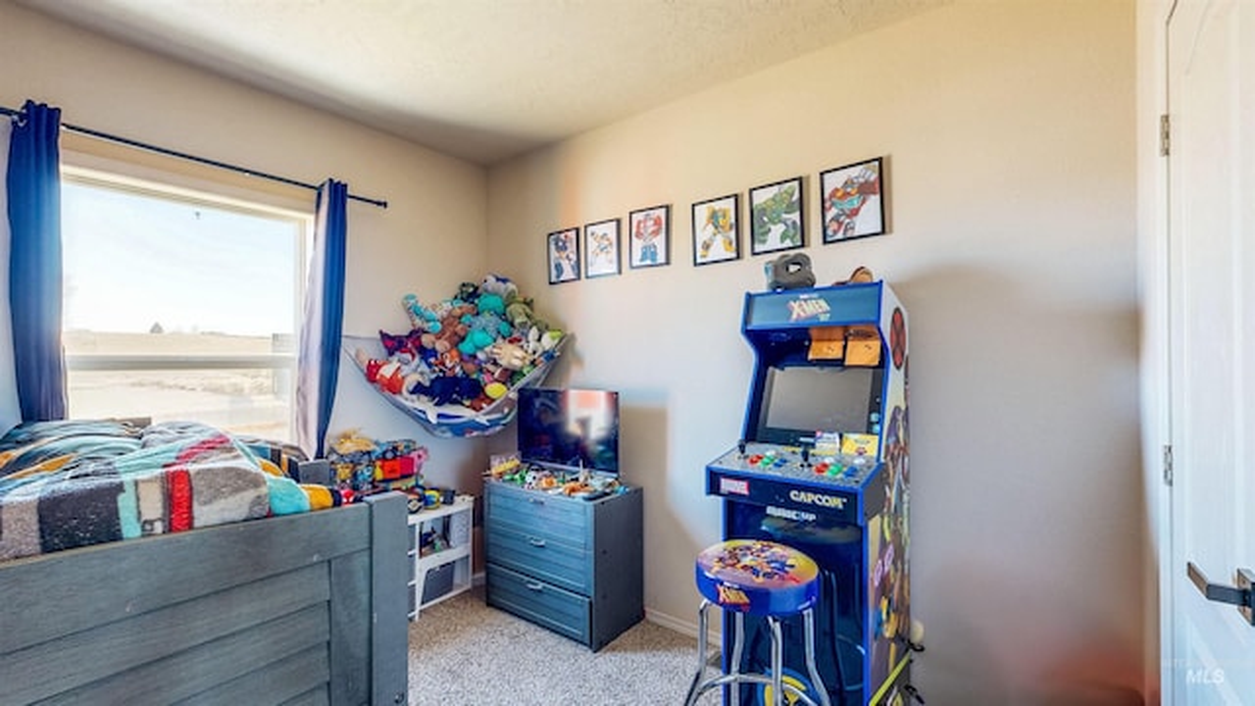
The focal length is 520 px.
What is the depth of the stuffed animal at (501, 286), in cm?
326.8
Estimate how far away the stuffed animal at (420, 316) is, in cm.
311.3
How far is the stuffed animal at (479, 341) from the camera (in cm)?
304.5
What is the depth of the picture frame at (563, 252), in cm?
311.5
